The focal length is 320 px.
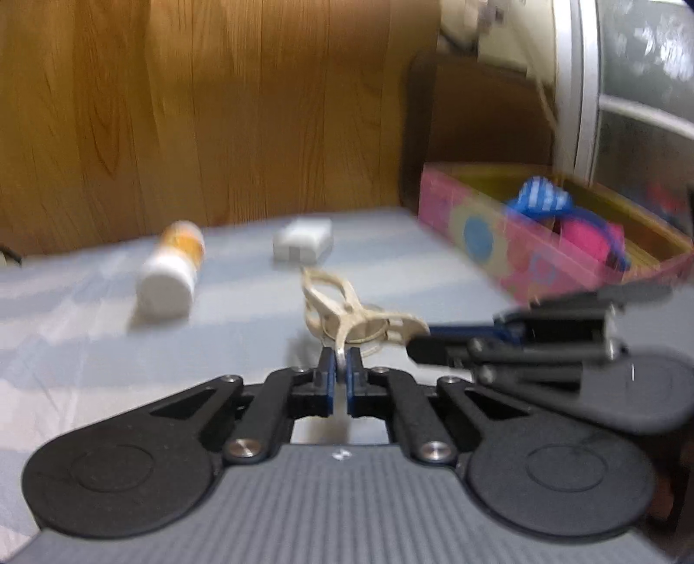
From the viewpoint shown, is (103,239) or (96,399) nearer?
(96,399)

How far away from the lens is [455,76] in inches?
15.89

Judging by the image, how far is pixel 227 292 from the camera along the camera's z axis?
0.280 m

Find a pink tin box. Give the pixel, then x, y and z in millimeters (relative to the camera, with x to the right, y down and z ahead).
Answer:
(542, 247), at (157, -23, 212)

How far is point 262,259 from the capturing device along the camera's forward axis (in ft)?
1.100

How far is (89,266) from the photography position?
1.095 ft

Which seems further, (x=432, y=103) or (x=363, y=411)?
(x=432, y=103)

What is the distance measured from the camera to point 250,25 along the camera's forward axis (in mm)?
302

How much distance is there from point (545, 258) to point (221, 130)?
1.290ft

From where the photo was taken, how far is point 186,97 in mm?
330

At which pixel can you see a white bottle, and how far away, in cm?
(171, 271), 22.6 cm

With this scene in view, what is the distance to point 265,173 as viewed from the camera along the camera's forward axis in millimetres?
428

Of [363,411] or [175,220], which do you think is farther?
[175,220]

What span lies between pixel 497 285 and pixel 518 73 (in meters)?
0.451

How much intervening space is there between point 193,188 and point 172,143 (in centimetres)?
7.1

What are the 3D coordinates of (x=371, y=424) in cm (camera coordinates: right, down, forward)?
(1.8, 7.9, 16.1)

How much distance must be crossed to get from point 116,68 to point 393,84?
390 millimetres

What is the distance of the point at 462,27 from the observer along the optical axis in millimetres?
378

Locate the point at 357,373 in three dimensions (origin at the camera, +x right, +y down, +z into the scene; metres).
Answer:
(0.007, 0.035, 0.113)

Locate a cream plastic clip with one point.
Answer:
(343, 306)

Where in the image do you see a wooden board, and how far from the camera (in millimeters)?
[217, 109], 354 millimeters

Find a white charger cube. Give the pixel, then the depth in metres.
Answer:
[302,245], 0.311 metres
